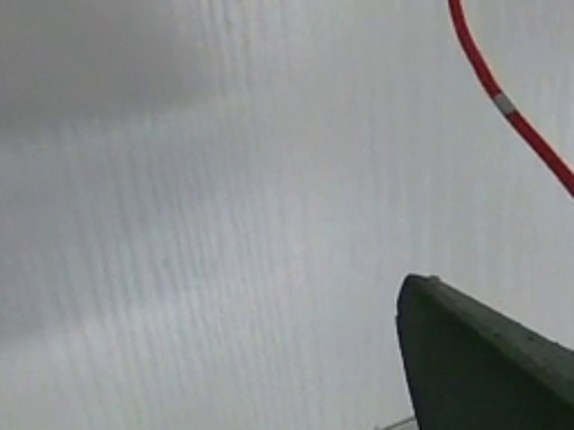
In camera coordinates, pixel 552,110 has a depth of 23 cm.
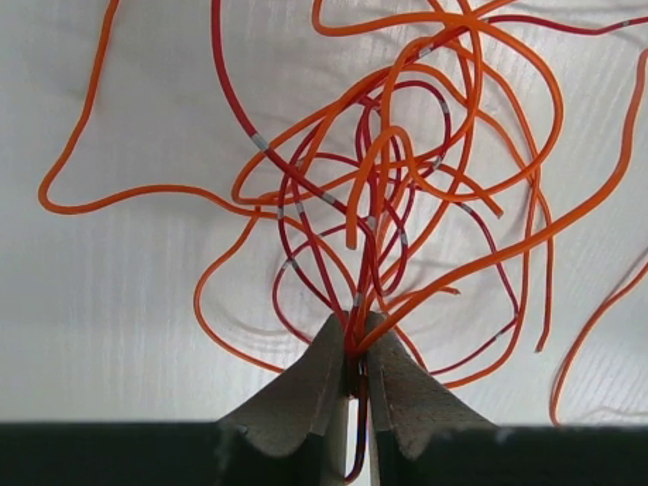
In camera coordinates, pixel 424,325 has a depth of 20 cm.
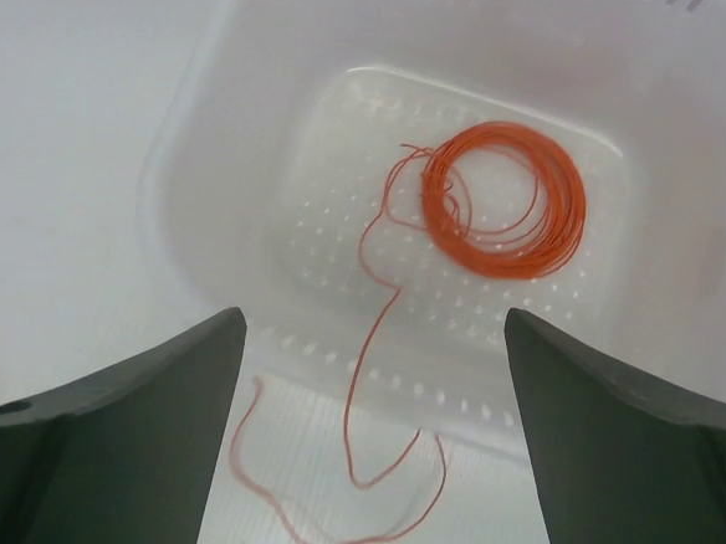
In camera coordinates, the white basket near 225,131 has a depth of 31 cm.
